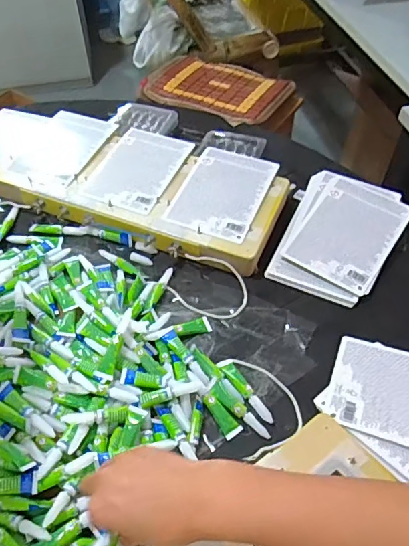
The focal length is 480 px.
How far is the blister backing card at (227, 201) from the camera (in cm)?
67.8
